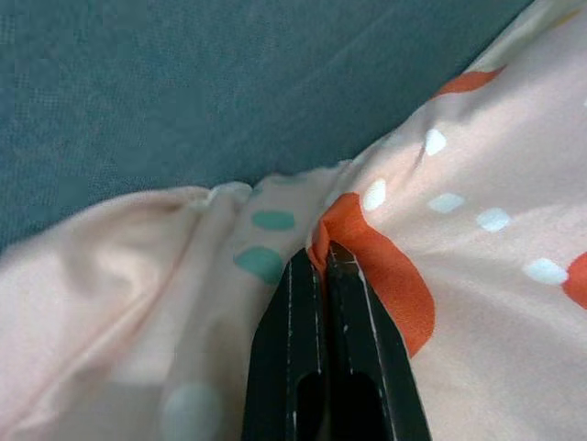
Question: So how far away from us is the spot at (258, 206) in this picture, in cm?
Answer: 12.7

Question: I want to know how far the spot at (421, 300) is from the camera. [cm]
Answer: 10.2

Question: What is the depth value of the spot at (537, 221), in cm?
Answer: 11.1

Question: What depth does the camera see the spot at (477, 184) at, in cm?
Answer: 11.3

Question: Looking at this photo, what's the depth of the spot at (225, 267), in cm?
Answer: 9.8

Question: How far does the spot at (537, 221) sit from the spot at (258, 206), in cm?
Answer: 8.7

